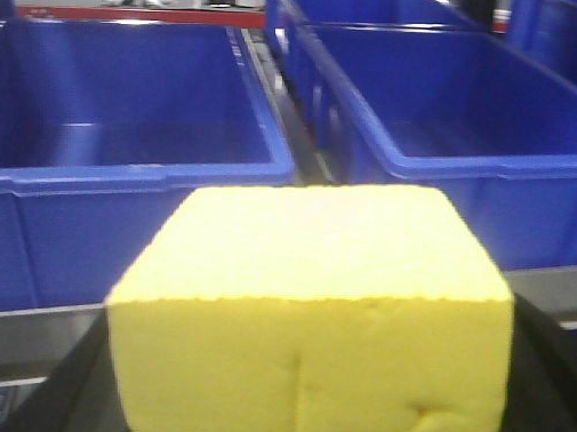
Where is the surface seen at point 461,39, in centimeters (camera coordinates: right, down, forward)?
(29.9, -30.7, 95.8)

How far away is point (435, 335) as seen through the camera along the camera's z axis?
0.077m

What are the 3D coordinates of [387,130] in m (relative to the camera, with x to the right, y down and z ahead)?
(0.178, -0.153, 0.999)

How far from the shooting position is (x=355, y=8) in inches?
56.46

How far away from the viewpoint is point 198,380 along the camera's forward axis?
8.1 centimetres

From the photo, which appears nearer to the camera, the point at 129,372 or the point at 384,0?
the point at 129,372

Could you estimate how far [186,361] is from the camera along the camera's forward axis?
79 millimetres

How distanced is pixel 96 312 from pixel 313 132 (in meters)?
0.428

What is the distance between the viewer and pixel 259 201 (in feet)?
0.332

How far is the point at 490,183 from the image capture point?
1.906 ft

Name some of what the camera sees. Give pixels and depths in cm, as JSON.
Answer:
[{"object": "yellow foam block", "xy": [311, 325], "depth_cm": 7.6}, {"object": "steel shelf rail", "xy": [16, 342], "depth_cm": 59.9}]

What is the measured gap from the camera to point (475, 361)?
0.079 m

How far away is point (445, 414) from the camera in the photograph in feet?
0.277

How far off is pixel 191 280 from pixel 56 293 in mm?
540

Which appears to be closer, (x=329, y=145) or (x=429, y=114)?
(x=329, y=145)

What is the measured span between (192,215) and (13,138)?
806mm

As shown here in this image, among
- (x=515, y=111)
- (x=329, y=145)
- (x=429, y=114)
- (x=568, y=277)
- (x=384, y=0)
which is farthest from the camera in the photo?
(x=384, y=0)

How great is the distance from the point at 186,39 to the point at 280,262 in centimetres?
90.0
